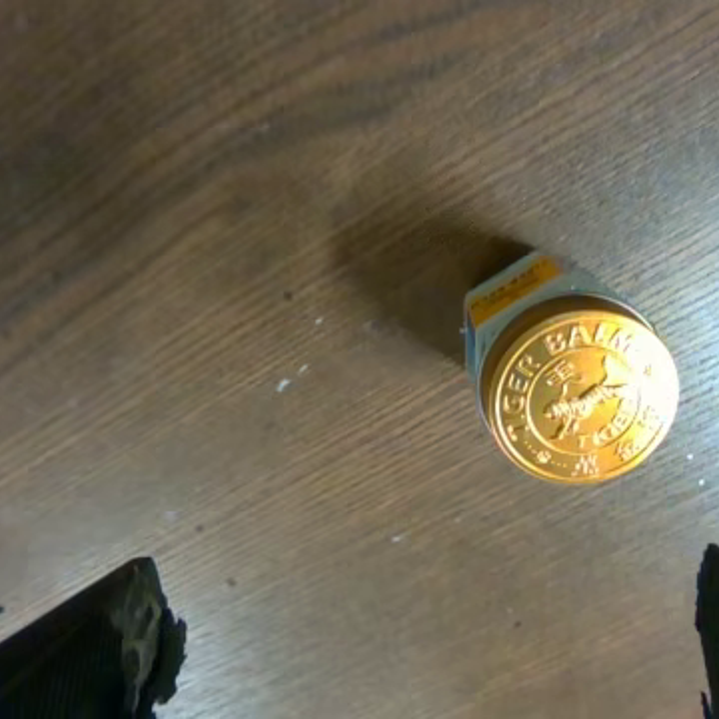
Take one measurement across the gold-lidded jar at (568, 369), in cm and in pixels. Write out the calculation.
True size ≈ 3.7 cm
Opposite edges: (485, 420), (647, 321)
Size in pixels = √((647 − 485)² + (420 − 321)²) = 190 px
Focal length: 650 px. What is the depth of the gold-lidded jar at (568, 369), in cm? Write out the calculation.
Distance = focal length × true size / size in pixels = 650 × 3.7 / 190 = 12.7 cm
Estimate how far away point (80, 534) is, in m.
0.20
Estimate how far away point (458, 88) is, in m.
0.16
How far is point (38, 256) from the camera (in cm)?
17.2
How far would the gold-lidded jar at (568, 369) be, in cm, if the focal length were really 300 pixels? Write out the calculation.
Distance = focal length × true size / size in pixels = 300 × 3.7 / 190 = 5.8 cm
